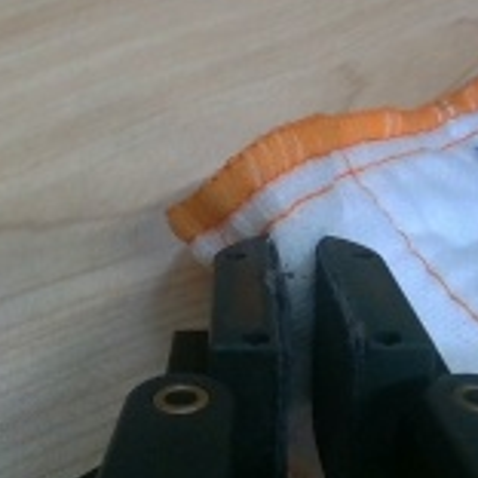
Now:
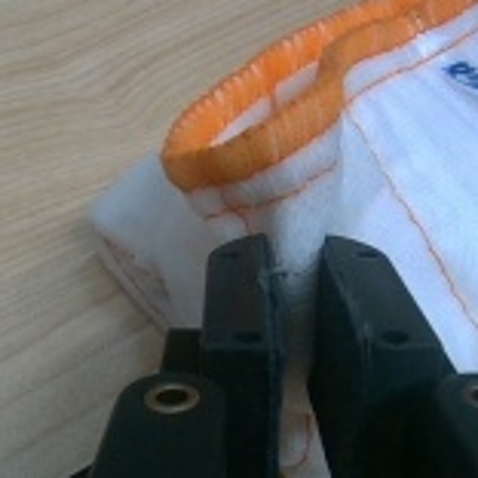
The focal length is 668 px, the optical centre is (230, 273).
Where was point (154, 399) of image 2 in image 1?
on the gripper
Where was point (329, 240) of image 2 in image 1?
moved
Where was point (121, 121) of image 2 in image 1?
hidden
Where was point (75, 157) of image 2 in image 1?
hidden
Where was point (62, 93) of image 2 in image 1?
hidden
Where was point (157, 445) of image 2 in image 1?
on the gripper
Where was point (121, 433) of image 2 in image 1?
on the gripper
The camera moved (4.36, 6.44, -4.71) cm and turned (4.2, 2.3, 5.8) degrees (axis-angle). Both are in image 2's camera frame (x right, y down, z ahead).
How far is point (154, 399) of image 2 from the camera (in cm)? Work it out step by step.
Same point in image 1: it moves with the camera, so can't triangulate
Depth by eye ≈ 7.1 cm
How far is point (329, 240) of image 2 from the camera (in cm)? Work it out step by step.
Same point in image 1: it moved, so can't triangulate
Depth by eye ≈ 9.7 cm
